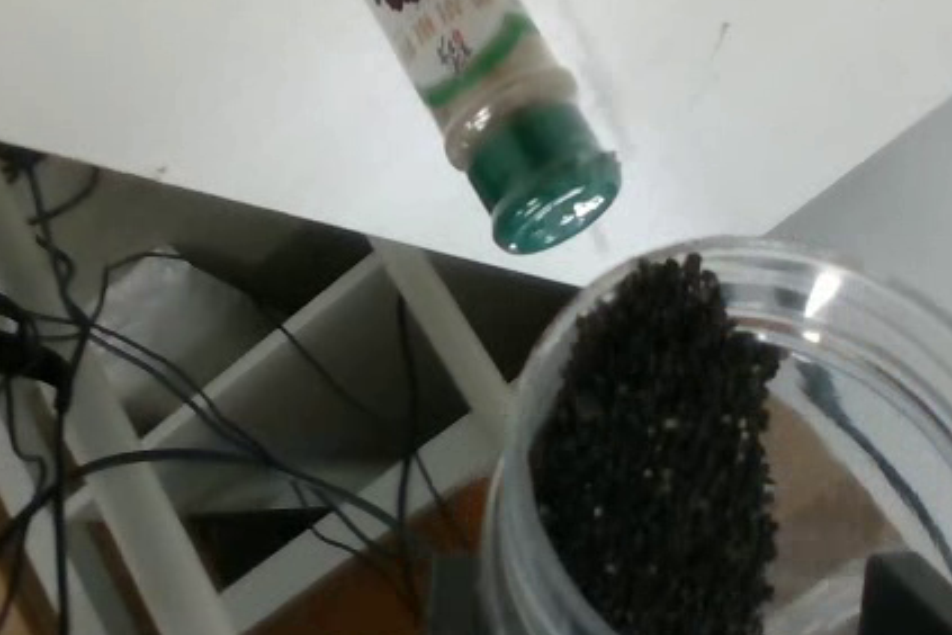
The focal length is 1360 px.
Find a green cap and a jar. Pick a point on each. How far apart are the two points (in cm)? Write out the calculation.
Green cap: pixel (541, 174), depth ≈ 33.2 cm
Jar: pixel (480, 66), depth ≈ 34.0 cm
Offset in the image plane ≈ 3.2 cm
Depth offset = 34.0 - 33.2 = 0.8 cm
Distance = √(offset in the image plane² + depth offset²) = √(3.2² + 0.8²) = 3.3 cm
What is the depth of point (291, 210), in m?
0.487
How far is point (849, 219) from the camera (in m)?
1.098
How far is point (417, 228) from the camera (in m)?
0.550
